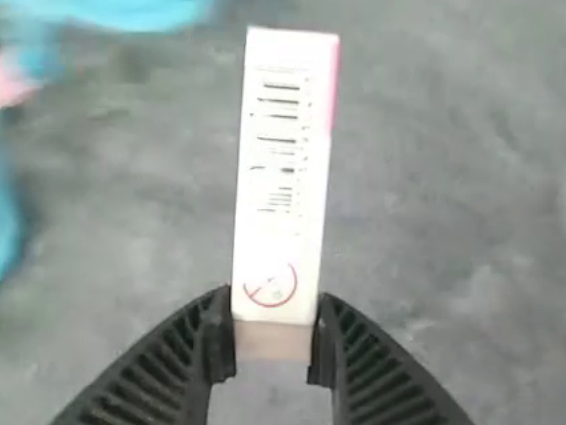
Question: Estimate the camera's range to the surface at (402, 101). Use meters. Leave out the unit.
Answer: 0.250

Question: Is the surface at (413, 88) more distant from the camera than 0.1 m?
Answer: Yes.

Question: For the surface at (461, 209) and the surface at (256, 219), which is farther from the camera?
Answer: surface at (461, 209)

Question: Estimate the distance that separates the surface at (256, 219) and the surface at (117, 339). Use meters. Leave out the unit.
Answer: 0.140

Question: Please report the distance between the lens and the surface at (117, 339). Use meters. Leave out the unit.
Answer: 0.240

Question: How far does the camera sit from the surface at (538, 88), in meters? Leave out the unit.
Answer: 0.253

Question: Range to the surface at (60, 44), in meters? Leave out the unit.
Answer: 0.244

